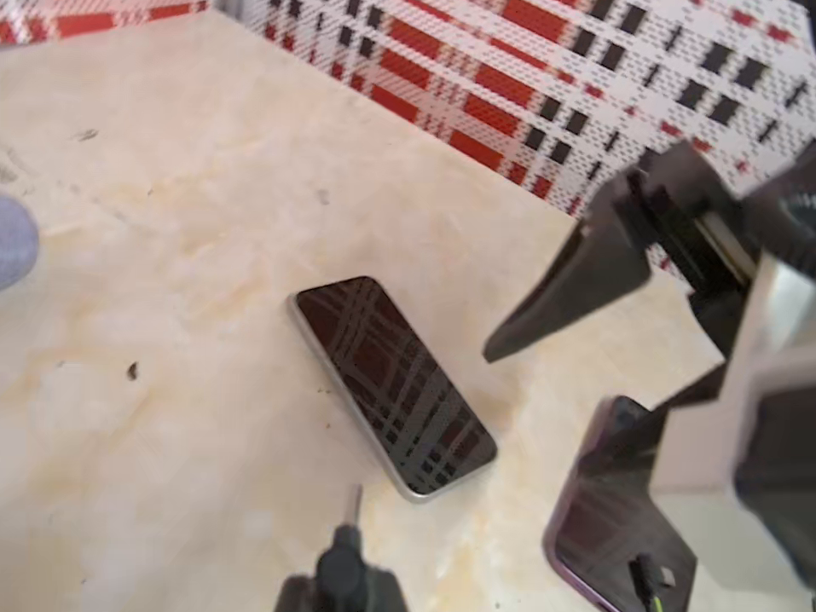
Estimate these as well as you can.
[request] How much length does the phone near column 431, row 440 have in centimeters?
[reply] 14.4 centimeters
[request] How far off is the phone near column 431, row 440 from whoever took this picture in centimeters?
[reply] 33.0 centimeters
